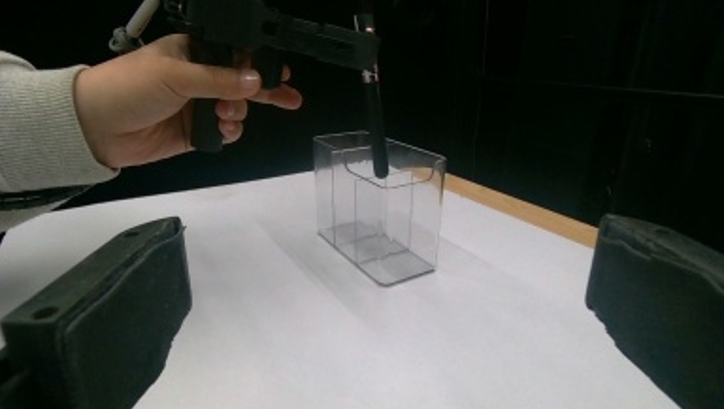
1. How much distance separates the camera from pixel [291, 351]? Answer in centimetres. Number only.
26.2
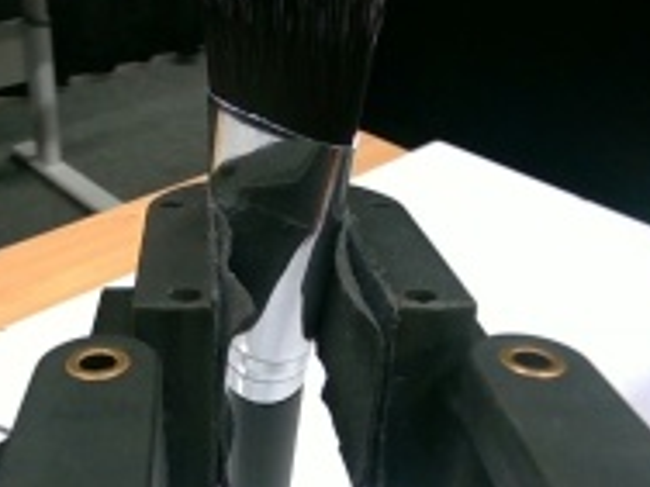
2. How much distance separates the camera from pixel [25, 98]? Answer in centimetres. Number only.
240.7
